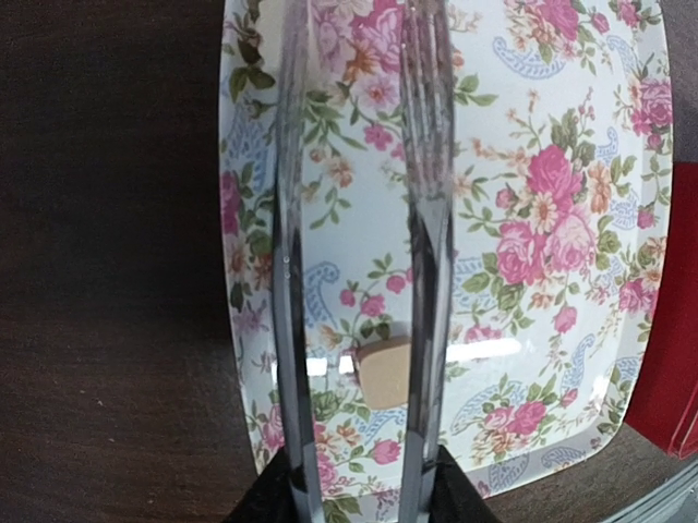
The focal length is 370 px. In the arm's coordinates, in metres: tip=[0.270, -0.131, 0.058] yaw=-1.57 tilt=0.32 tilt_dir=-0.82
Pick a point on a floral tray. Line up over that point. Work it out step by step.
Floral tray: pixel (563, 93)
Where the gripper would land: (332, 382)
Offset right in the picture ≈ 0.101 m
Offset up in the picture ≈ 0.121 m
Picture right, in the arm's axes = (cos(yaw), sin(yaw)) = (cos(-1.57), sin(-1.57)) = (0.001, -1.000)
Picture up, in the arm's axes = (-sin(yaw), cos(yaw)) = (1.000, 0.001)
Move = offset right × picture right + offset up × picture up = 0.101 × (0.001, -1.000) + 0.121 × (1.000, 0.001) = (0.121, -0.101) m
New position = tip + move = (0.270, -0.131) + (0.121, -0.101) = (0.391, -0.232) m
Length of the move = √(0.121² + (-0.101)²) = 0.158 m
Lined up before the move (within 0.02 m)? 0.158 ≥ 0.02, so no
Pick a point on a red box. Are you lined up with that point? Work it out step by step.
Red box: pixel (662, 413)
Where the gripper would land: (332, 382)
Offset right in the picture ≈ 0.193 m
Offset up in the picture ≈ -0.047 m
Picture right, in the arm's axes = (cos(yaw), sin(yaw)) = (cos(-1.57), sin(-1.57)) = (0.001, -1.000)
Picture up, in the arm's axes = (-sin(yaw), cos(yaw)) = (1.000, 0.001)
Move = offset right × picture right + offset up × picture up = 0.193 × (0.001, -1.000) + (-0.047) × (1.000, 0.001) = (-0.047, -0.193) m
New position = tip + move = (0.270, -0.131) + (-0.047, -0.193) = (0.223, -0.324) m
Length of the move = √((-0.047)² + (-0.193)²) = 0.199 m
Lined up (within 0.02 m)? 0.199 ≥ 0.02, so no
